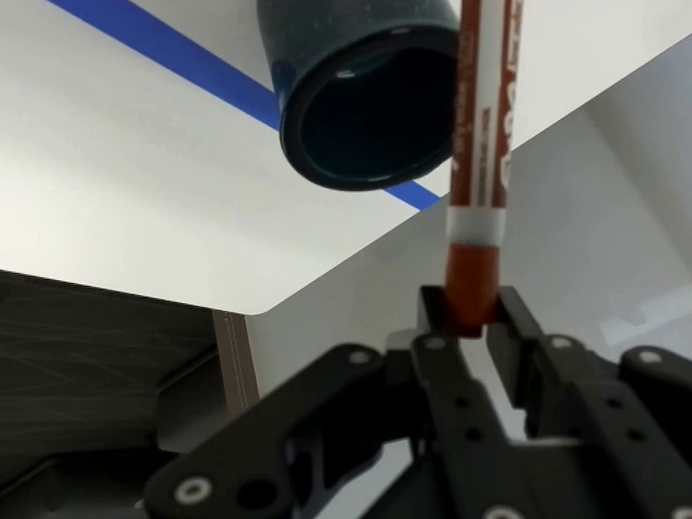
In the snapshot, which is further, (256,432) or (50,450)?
(50,450)

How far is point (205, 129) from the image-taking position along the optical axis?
1.123ft

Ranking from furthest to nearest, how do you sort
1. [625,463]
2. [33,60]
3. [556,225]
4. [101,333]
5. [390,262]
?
[101,333] > [390,262] > [556,225] > [33,60] > [625,463]

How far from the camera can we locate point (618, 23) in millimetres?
344

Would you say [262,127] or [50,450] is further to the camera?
[50,450]

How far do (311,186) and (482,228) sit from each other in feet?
0.92

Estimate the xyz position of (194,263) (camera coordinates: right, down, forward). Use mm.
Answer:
(-132, 4, 471)

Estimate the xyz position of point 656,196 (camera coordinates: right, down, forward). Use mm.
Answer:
(593, -121, 988)

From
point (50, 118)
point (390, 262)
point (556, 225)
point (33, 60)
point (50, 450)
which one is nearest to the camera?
point (33, 60)

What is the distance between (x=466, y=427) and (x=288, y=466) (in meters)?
0.03

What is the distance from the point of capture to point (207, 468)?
0.289 ft

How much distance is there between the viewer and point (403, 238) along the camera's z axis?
1352 millimetres

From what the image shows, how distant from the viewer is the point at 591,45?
0.36 meters

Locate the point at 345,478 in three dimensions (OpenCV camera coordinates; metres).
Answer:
(0.000, 0.048, 0.117)

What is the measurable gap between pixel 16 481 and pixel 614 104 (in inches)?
148.49

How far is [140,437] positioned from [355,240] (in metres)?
3.16

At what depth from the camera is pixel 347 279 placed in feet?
4.84

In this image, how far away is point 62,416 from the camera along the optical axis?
2616mm

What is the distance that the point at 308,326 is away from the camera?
1.57 metres

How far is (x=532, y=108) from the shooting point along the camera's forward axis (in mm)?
399

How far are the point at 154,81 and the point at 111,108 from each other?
0.03 metres

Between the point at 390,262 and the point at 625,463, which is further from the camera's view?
the point at 390,262

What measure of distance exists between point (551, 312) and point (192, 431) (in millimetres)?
1822
